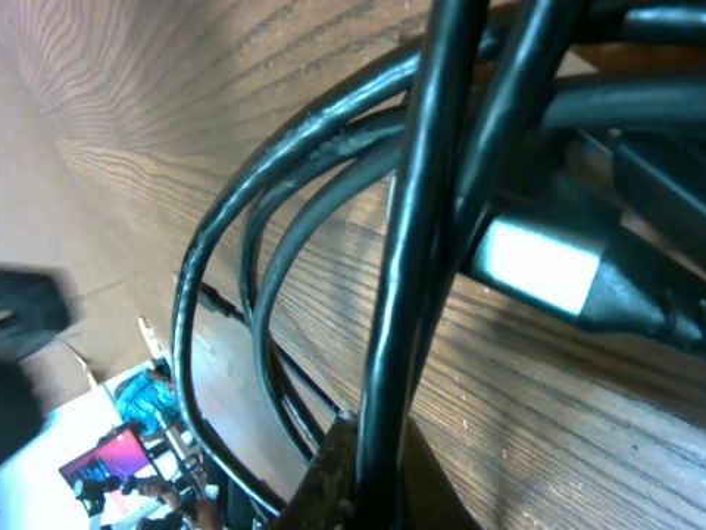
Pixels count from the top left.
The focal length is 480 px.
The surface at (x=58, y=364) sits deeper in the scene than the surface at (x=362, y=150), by 27.1 in.
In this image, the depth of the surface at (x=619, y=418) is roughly 3.2 in.
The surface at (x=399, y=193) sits 2.4 in from the camera.
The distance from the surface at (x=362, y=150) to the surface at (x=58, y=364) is 33.3 in.
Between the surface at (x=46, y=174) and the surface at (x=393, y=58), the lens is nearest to the surface at (x=393, y=58).
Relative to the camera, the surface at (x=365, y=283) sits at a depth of 5.3 in.
